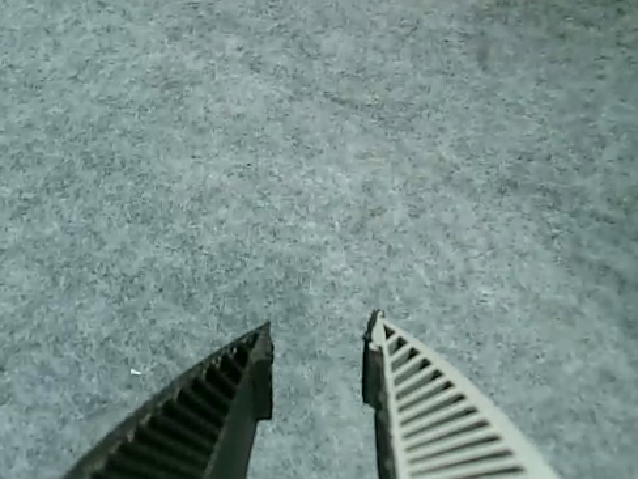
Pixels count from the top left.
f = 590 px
### which one closer to camera, the point at (458, 412) or the point at (396, 217)?
The point at (458, 412) sits closer.

### Range to the point at (453, 118)?
I'd say 214 mm.

### From where this photo was taken, how far away is the point at (130, 217)?
Maybe 195 mm.

### From where the camera sits, does the point at (94, 466) lie nearer than the point at (105, 389)?
Yes.

### How far back from the lens is the point at (83, 28)?
About 236 mm.

### How far apart, point to point, are the point at (94, 466) and the point at (130, 217)?
Estimated: 119 mm.

